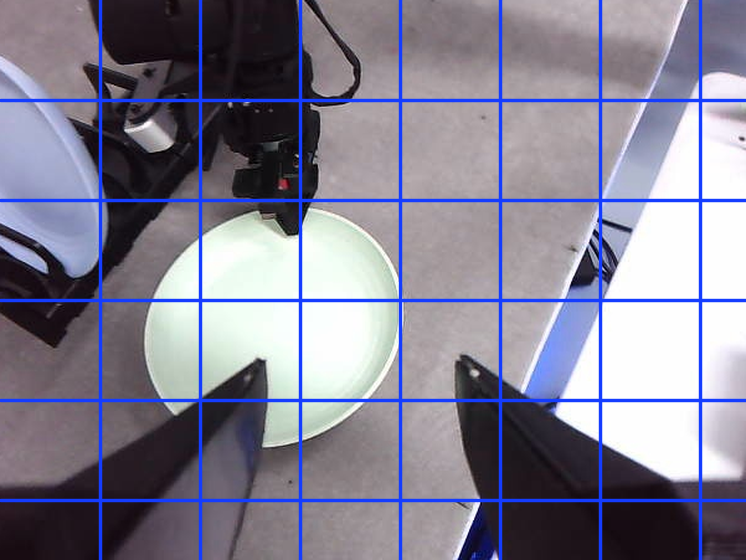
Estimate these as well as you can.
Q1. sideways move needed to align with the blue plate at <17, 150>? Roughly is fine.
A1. 273 mm to the left

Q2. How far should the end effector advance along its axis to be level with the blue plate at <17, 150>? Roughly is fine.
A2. ~338 mm

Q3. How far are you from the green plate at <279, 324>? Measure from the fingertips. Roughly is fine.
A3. ~329 mm

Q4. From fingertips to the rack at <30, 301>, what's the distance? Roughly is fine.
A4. ~434 mm

